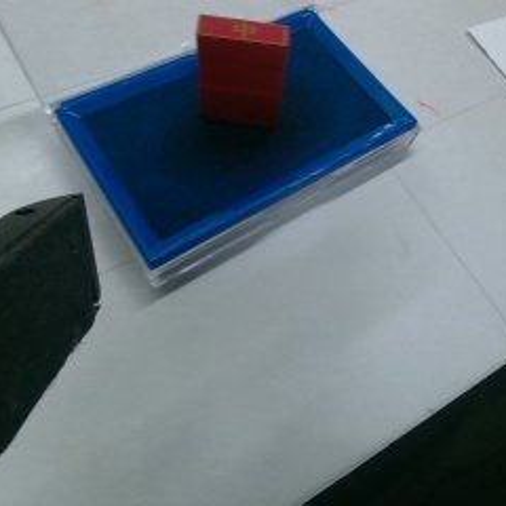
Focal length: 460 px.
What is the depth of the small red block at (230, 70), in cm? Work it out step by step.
Actual size: about 3.2 cm
Edges: (198, 66), (286, 77)
Apparent size = sqrt((286 - 198)^2 + (77 - 66)^2) = 89 px
Depth = focal length * actual size / apparent size = 460 * 3.2 / 89 = 16.5 cm
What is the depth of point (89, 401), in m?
0.16
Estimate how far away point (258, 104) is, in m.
0.18
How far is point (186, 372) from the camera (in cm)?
16.4
